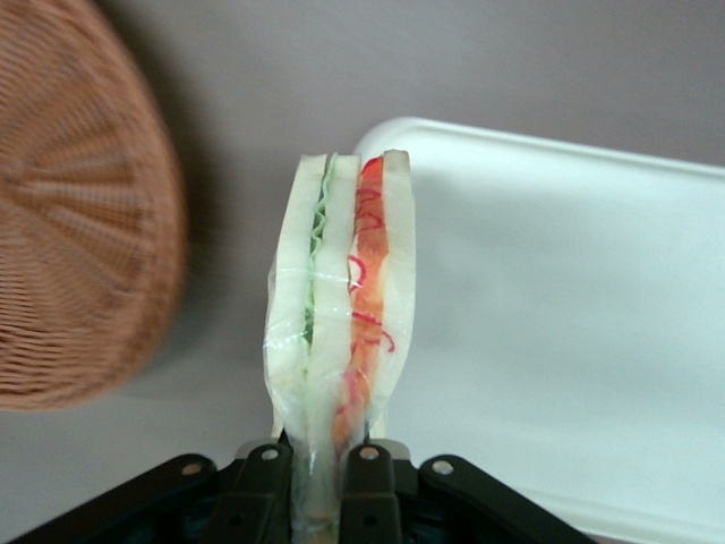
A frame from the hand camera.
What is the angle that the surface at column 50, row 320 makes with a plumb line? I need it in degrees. about 77 degrees
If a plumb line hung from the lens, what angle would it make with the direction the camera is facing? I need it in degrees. about 22 degrees
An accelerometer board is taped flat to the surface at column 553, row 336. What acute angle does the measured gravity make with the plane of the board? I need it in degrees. about 89 degrees
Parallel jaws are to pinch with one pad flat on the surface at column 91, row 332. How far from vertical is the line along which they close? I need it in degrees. about 33 degrees
